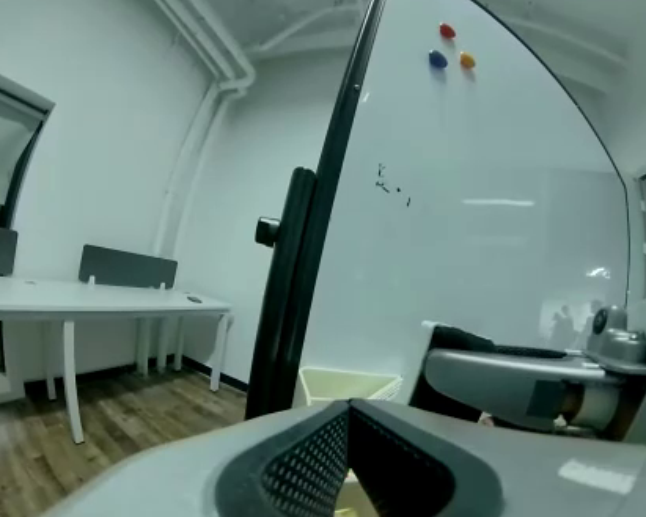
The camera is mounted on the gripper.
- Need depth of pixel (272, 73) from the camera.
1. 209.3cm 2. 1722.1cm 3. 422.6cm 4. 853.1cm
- 1
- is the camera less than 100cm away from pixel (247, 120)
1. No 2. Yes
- 1
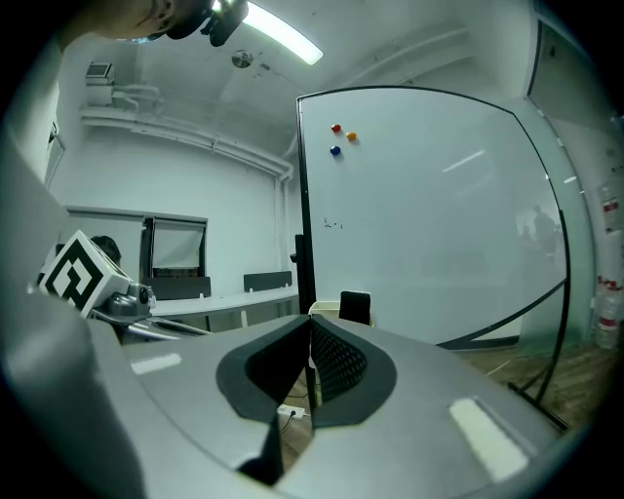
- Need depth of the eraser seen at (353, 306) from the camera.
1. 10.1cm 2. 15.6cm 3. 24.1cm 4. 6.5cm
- 3
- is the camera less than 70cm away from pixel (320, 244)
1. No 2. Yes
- 2
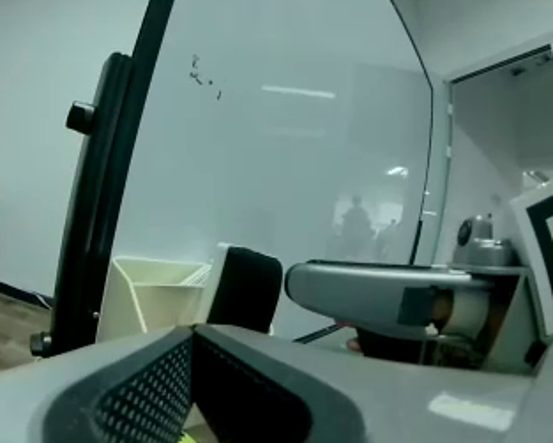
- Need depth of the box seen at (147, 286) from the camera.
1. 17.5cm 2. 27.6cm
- 1
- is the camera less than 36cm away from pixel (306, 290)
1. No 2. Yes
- 2
